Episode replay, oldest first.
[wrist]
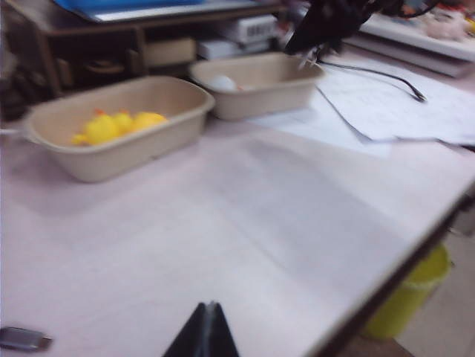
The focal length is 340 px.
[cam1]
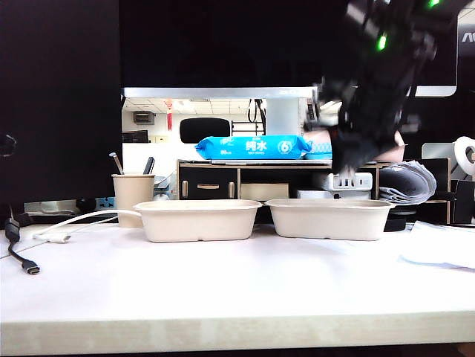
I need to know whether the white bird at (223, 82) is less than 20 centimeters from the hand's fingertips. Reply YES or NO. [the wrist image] NO
